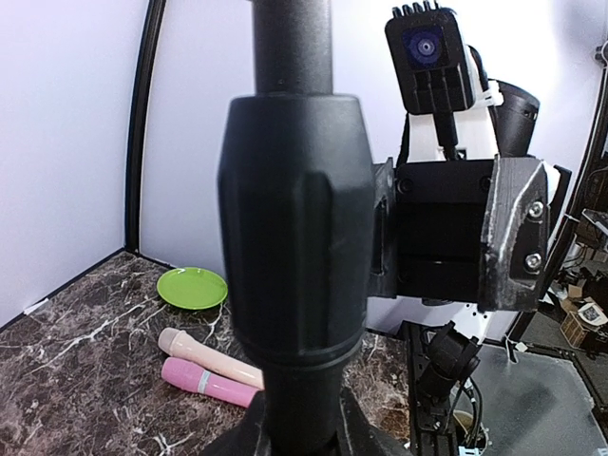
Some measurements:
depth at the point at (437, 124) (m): 0.150
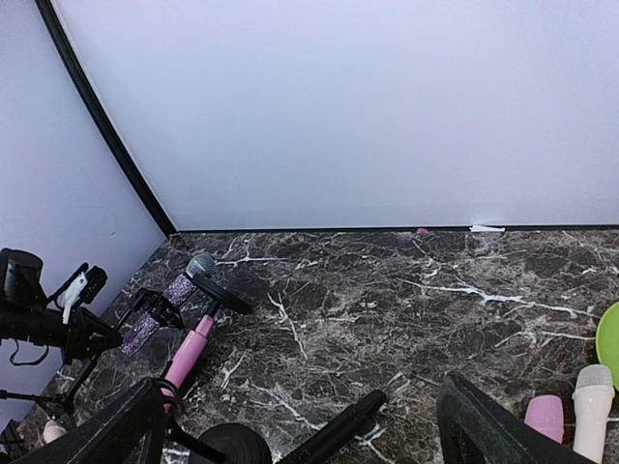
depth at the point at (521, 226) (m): 0.502
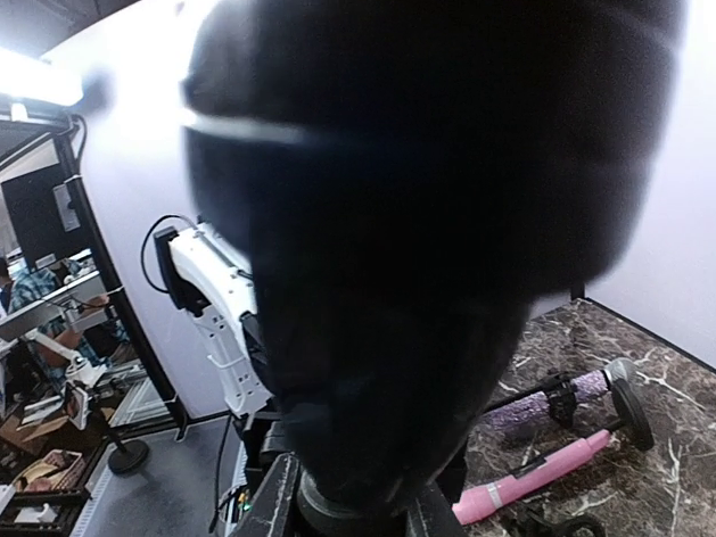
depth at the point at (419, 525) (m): 0.061
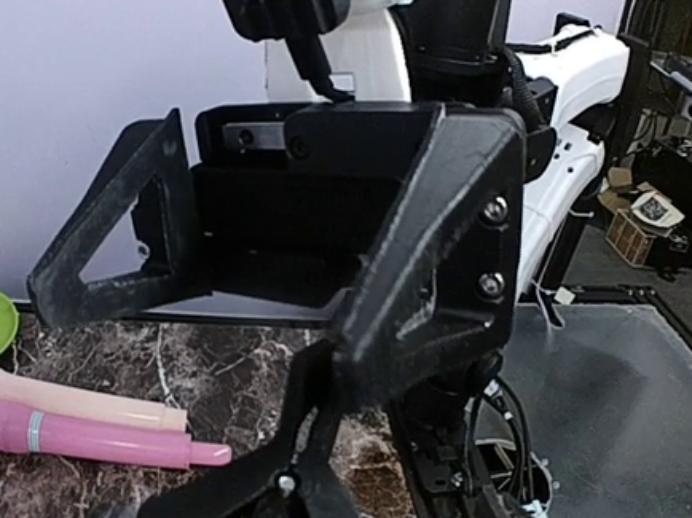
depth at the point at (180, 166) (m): 0.182
